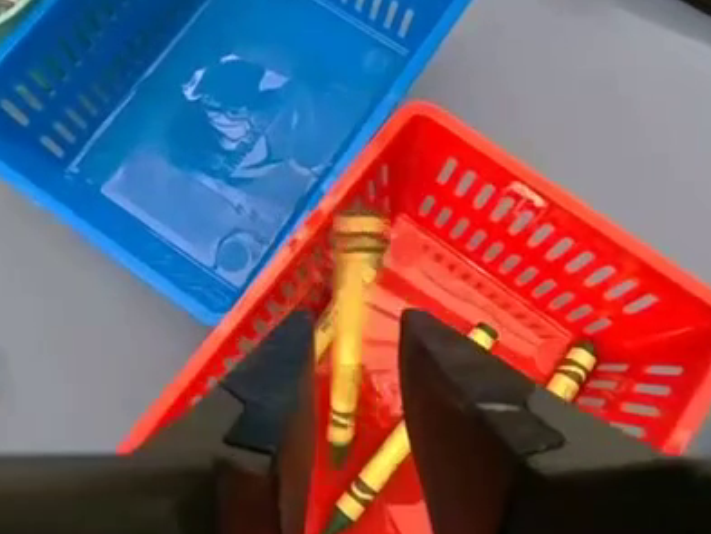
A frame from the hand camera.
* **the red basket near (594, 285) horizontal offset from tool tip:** right: 8.1 centimetres
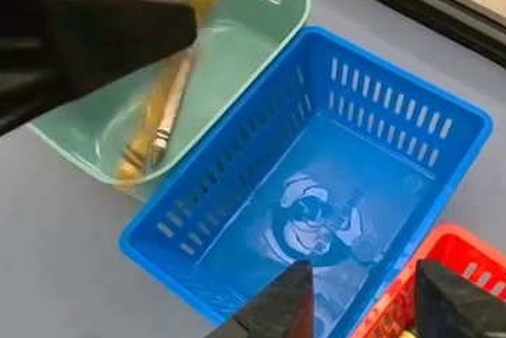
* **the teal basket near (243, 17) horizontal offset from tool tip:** left: 6.3 centimetres
